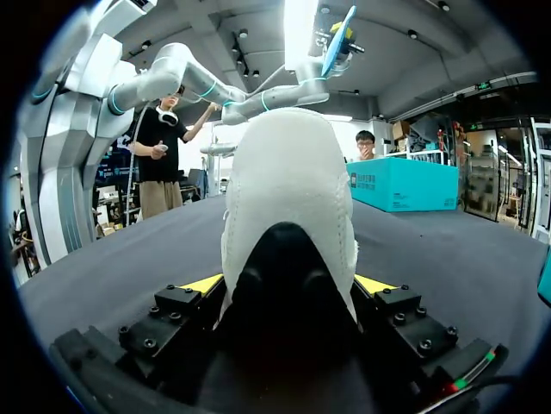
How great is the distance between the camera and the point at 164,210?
111.9cm

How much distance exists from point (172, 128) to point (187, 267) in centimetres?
133.2

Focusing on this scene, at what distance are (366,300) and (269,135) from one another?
95 millimetres

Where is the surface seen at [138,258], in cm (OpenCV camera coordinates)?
(-20.1, 6.1, 17.3)

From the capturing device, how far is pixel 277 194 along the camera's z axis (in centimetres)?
7.8

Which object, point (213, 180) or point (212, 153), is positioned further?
point (213, 180)

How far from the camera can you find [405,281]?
132 mm

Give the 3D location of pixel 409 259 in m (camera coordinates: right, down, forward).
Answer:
(0.139, 0.054, 0.170)

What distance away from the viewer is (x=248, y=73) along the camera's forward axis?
3266 mm

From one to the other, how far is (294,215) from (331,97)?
5.56 meters

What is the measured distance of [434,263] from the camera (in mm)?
150

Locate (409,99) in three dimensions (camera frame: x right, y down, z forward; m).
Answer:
(2.764, -2.585, 2.869)

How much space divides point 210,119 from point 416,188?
5598 mm

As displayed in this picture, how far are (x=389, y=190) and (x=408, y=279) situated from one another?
32.0cm

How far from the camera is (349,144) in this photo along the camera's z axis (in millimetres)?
4621

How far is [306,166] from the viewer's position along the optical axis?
3.15 inches

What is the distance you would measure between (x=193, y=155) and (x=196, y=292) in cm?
559.3

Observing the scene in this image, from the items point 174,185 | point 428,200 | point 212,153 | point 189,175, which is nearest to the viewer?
point 428,200

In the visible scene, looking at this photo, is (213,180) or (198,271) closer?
(198,271)

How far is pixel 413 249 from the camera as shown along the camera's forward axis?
192mm

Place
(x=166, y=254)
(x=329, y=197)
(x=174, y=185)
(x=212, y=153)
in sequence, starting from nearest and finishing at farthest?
(x=329, y=197) < (x=166, y=254) < (x=174, y=185) < (x=212, y=153)

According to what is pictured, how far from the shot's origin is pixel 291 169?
8.0 cm

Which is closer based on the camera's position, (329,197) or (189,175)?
(329,197)
